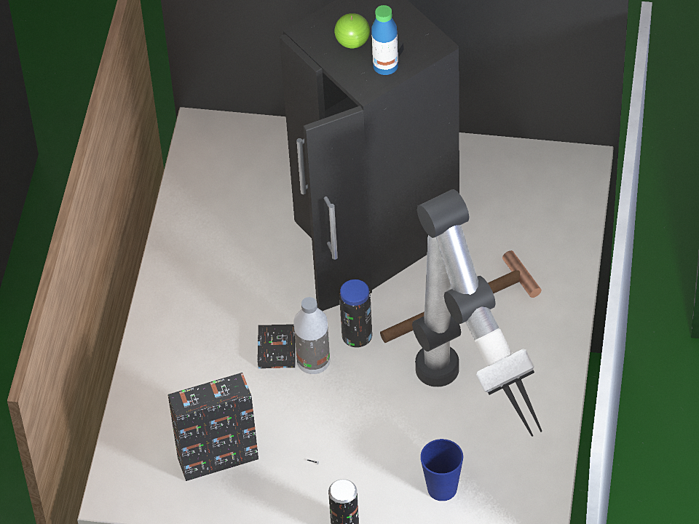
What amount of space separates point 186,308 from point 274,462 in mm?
416

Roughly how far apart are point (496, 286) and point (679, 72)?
1.537m

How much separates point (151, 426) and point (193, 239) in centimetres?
46.4

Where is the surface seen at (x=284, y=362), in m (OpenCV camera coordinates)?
(-0.128, 0.197, 5.284)

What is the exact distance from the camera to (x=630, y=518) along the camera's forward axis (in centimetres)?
592.6

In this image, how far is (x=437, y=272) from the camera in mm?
4971

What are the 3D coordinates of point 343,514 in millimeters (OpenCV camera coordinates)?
(-11, 468, 4980)

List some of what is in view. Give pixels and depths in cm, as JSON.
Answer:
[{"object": "bottle", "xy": [312, 338], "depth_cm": 519.4}]

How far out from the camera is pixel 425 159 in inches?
205.68

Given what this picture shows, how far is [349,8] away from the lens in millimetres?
5120

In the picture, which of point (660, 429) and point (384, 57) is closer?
point (384, 57)

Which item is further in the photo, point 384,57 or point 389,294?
point 389,294

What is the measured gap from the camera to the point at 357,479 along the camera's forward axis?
5.134 m

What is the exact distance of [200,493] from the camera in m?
5.128

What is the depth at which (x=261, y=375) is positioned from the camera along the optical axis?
529.1 centimetres

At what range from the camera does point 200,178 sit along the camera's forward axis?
560.5 cm

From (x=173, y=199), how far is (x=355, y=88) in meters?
0.716

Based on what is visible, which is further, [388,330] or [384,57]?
[388,330]
